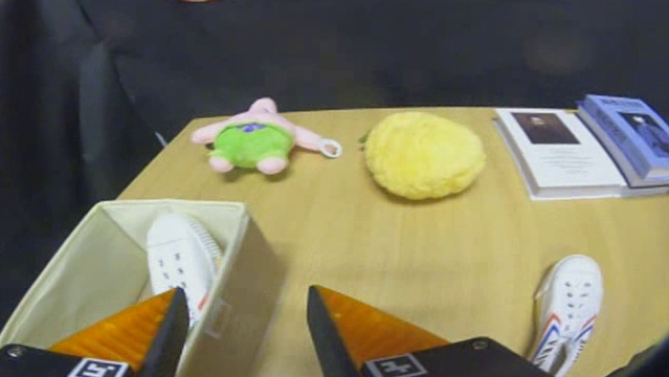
further back: the storage box at 59,288 or the surface at 203,353: The storage box at 59,288.
viewer distance to the fluffy yellow cushion at 425,154: 16.6 inches.
nearer to lens (the surface at 495,179 / the surface at 228,59): The surface at 495,179.
the surface at 351,292 camera depth: 14.8 inches.
further back: the surface at 58,37 or the surface at 101,115: The surface at 101,115.
Euclidean the storage box at 59,288–the fluffy yellow cushion at 425,154: 17.8 inches.
